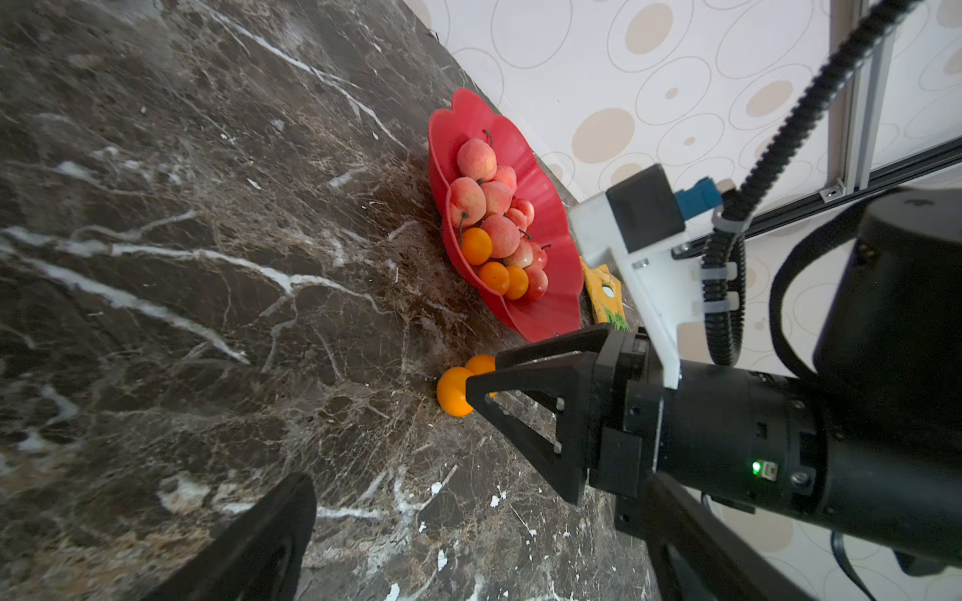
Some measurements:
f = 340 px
Looking down the gripper's axis, the fingertips are behind the red bowl at pixel (539,314) by 26 centimeters.
The lateral shift required before the jaws line up with the red bowl at pixel (539,314) is 7 centimeters right.
The orange fruit at pixel (452,401) lies to the gripper's left.
Along the gripper's pointing direction, the orange fruit at pixel (452,401) lies ahead of the fingertips by 12 centimeters.
